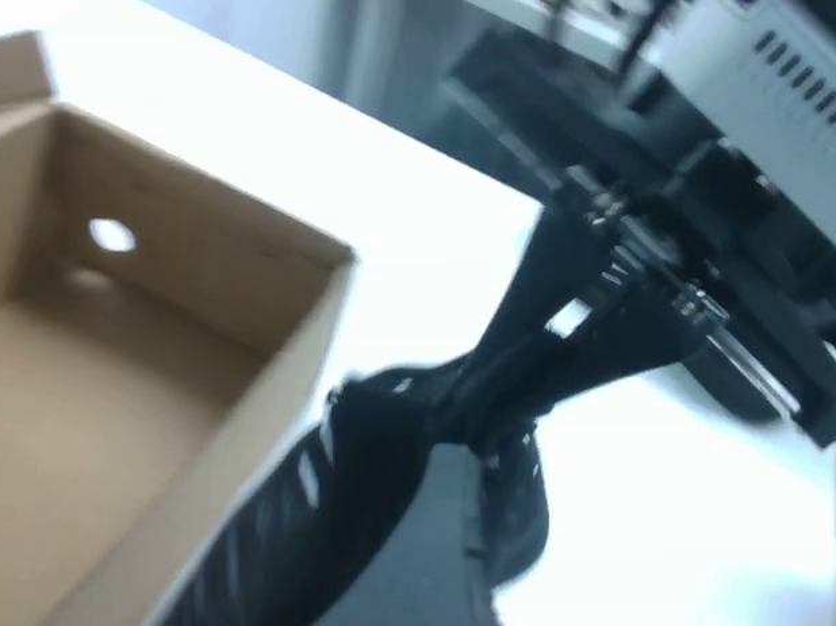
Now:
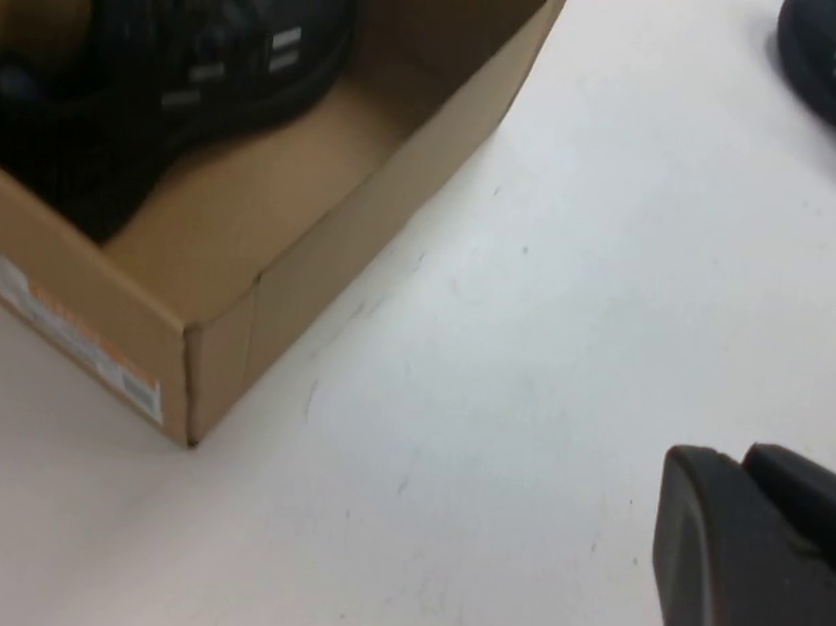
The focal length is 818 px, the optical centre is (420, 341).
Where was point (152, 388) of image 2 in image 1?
out of view
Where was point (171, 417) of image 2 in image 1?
out of view
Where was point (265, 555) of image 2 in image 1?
out of view
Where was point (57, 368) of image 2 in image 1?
out of view
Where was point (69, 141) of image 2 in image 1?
out of view
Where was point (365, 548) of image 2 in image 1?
out of view
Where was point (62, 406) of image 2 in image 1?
out of view
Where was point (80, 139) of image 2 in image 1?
out of view
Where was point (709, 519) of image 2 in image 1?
on the gripper
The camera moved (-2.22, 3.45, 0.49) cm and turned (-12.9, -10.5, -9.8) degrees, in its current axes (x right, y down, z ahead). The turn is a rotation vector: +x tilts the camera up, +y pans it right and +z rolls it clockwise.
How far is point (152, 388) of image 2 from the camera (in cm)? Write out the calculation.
Match in image 1: out of view, so can't triangulate
Estimated depth ≈ 37.4 cm
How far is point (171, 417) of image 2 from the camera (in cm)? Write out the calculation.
Match in image 1: out of view, so can't triangulate
Estimated depth ≈ 38.9 cm
